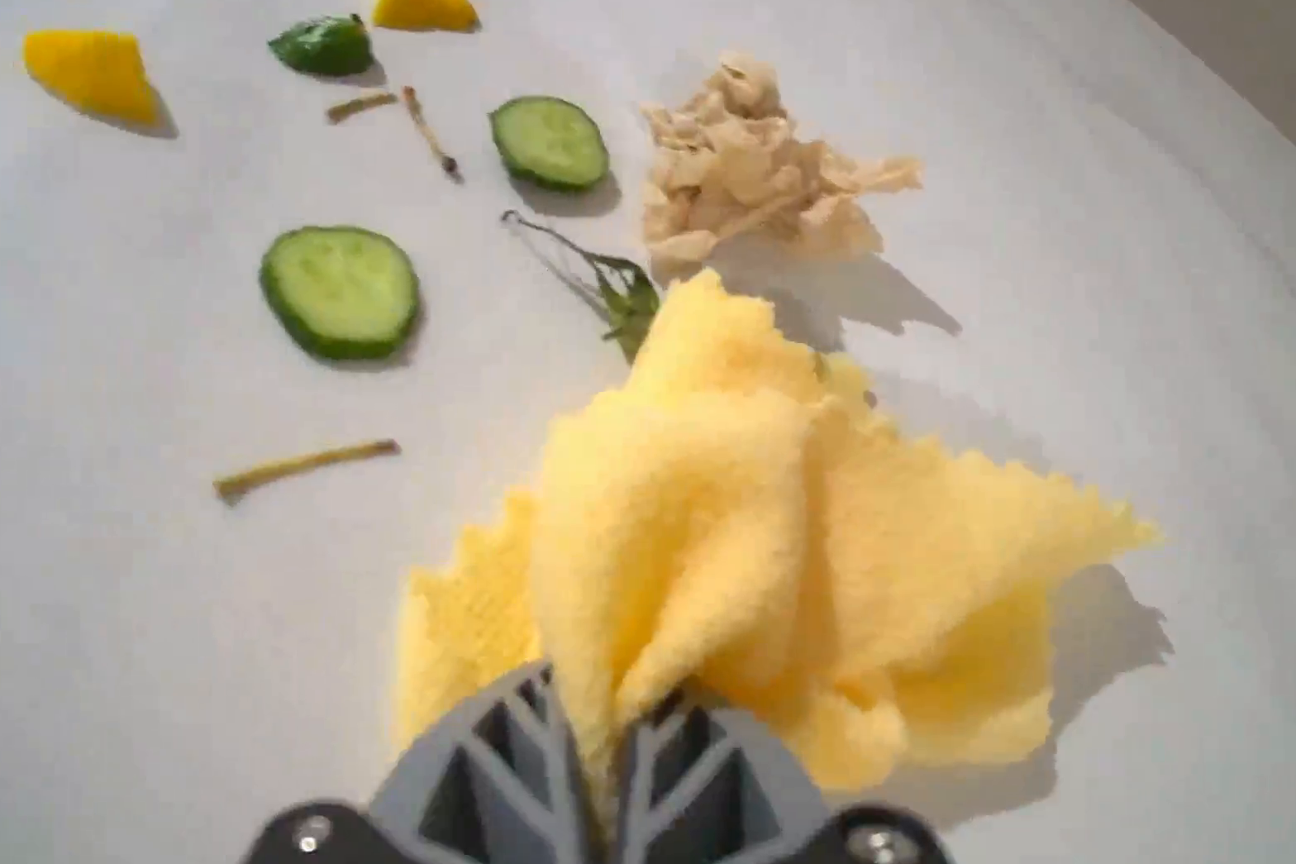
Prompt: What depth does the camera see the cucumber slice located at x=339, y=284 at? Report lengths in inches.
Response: 5.7 in

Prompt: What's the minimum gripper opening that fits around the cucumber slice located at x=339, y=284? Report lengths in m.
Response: 0.028 m

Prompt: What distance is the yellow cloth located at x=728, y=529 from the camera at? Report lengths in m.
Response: 0.100 m

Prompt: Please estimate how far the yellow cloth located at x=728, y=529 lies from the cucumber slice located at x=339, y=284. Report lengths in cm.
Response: 8.9 cm

